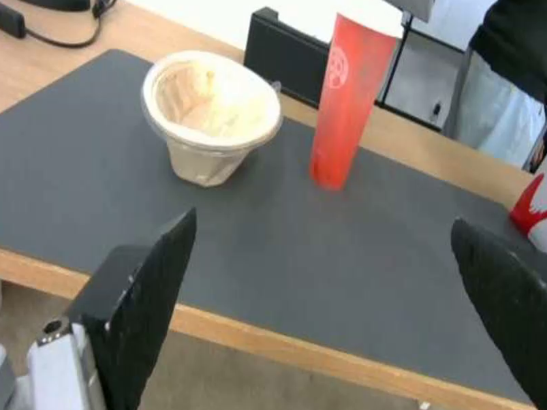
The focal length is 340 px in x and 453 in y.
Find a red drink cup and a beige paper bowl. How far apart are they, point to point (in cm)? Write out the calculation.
Red drink cup: at (369, 23), depth ~ 37.0 cm
Beige paper bowl: at (212, 110), depth ~ 45.7 cm
Offset across the image ~ 20.2 cm
Depth offset = 45.7 - 37.0 = 8.7 cm
Distance = sqrt(offset across the image**2 + depth offset**2) = sqrt(20.2**2 + 8.7**2) = 22.0 cm
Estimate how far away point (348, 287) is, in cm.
35.0
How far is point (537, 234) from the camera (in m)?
0.564
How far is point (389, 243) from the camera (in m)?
0.431
